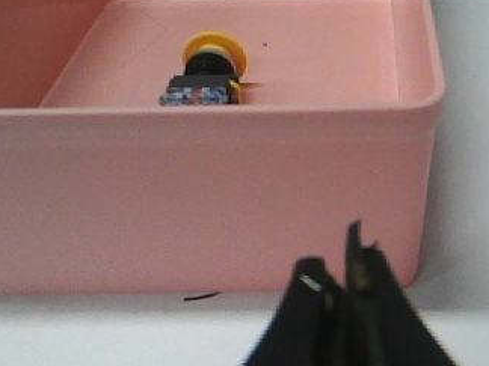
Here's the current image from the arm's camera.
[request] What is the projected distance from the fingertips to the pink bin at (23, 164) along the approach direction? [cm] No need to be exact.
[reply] Approximately 16cm
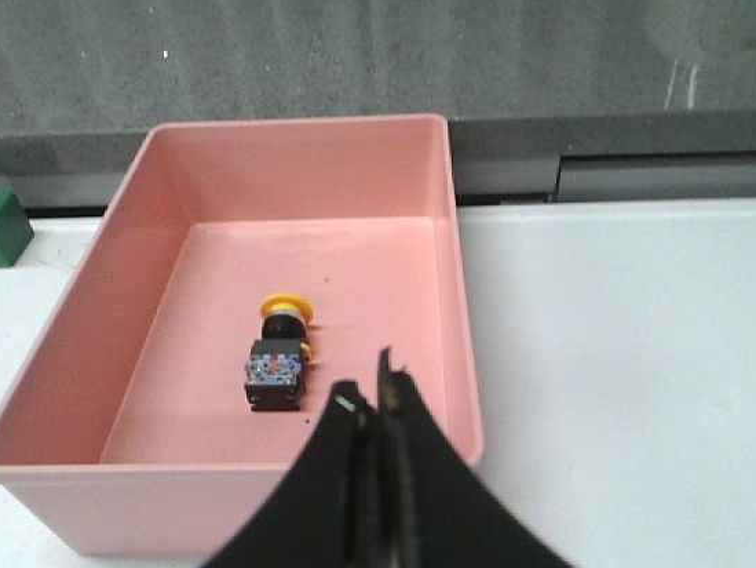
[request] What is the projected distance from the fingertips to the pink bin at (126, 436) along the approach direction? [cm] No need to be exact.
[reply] Approximately 27cm
